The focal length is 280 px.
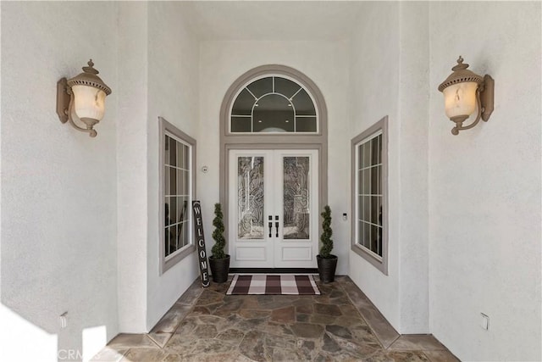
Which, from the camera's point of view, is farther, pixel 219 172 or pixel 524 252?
pixel 219 172

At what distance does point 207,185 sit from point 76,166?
8.76 feet

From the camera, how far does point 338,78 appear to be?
4949 mm

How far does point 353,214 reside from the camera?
179 inches

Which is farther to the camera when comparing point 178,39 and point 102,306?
point 178,39

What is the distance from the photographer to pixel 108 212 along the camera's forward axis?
107 inches

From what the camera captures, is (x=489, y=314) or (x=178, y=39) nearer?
(x=489, y=314)

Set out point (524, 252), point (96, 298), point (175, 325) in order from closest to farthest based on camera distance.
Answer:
point (524, 252)
point (96, 298)
point (175, 325)

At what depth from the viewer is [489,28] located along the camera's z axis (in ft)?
7.07

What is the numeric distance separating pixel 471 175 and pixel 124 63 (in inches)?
134

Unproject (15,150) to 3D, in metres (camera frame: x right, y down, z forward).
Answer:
(-1.59, -0.19, 1.74)

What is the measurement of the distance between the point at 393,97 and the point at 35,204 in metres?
3.30

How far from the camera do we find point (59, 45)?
2.12 m

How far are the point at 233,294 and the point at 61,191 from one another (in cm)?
264

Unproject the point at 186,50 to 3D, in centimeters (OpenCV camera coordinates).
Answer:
(-127, -197, 424)

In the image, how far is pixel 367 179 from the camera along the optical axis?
160 inches

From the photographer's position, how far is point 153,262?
3.01 meters

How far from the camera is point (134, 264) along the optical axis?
2.85 metres

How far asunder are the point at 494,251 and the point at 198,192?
13.3ft

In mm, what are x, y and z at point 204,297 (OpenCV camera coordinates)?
(-916, 1611, 3871)

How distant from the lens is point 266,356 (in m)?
2.54

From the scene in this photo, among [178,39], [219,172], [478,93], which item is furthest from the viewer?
[219,172]

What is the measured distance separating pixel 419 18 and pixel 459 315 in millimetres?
2932
